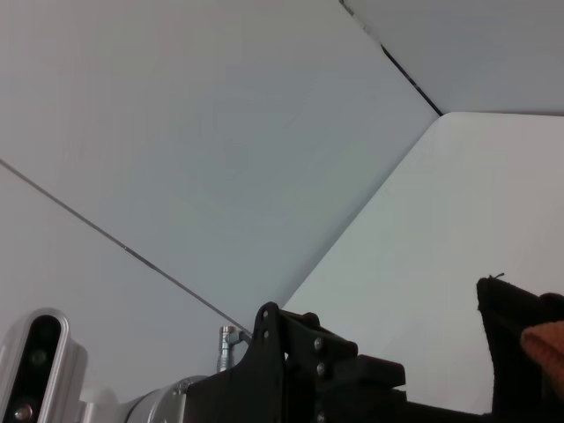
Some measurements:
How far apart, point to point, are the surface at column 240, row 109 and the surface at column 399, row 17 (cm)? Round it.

About 20cm

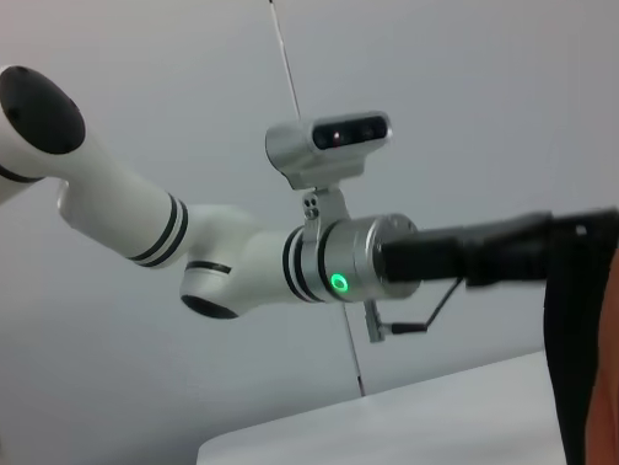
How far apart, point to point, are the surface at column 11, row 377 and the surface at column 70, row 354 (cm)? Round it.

About 6cm

